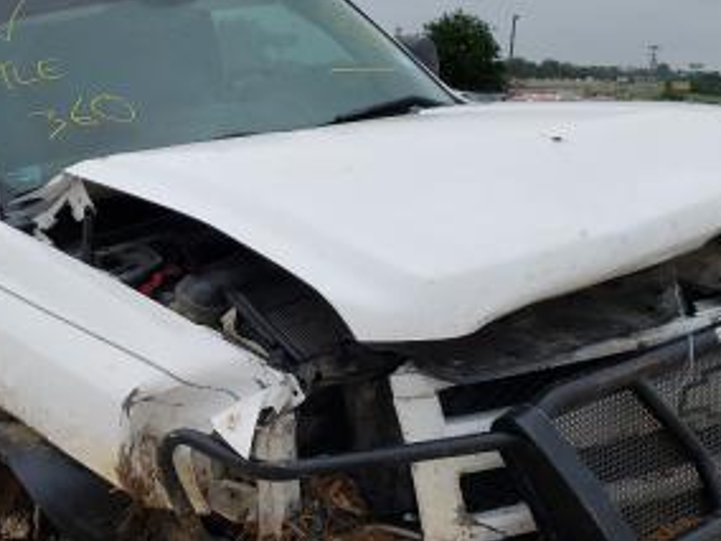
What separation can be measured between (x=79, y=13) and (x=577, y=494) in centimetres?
217

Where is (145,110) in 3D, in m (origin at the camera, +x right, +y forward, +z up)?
(-0.60, 3.51, 0.45)

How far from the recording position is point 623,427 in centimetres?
256

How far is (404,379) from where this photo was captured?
8.18 ft

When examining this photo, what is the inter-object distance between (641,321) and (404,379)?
0.60m

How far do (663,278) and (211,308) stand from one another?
1.04m

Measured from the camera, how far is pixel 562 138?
3241mm

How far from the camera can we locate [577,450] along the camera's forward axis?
8.10 ft

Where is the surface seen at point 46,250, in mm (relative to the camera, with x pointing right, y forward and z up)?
(-734, 2900, 49)

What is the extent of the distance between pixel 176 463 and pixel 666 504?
0.99m

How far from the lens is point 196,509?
8.24ft

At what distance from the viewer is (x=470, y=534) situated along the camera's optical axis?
2.44 meters

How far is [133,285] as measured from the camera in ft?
9.41

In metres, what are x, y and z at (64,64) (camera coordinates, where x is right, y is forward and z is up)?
(-0.83, 3.53, 0.58)

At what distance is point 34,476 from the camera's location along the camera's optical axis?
278cm

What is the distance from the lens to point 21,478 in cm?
278

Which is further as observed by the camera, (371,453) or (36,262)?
(36,262)

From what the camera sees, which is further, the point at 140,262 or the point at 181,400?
the point at 140,262

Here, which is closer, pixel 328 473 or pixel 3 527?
pixel 328 473

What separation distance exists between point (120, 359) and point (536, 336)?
88 cm

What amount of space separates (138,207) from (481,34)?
24236 millimetres
